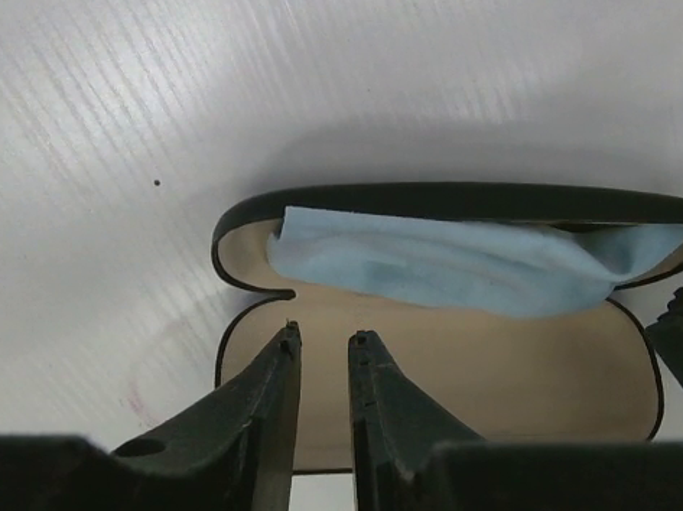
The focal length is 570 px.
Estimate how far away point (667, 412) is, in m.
0.263
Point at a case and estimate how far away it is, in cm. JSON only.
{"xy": [575, 377], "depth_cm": 20.8}
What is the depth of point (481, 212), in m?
0.151
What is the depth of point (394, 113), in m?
0.184
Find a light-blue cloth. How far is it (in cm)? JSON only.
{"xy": [514, 270], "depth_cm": 18.2}
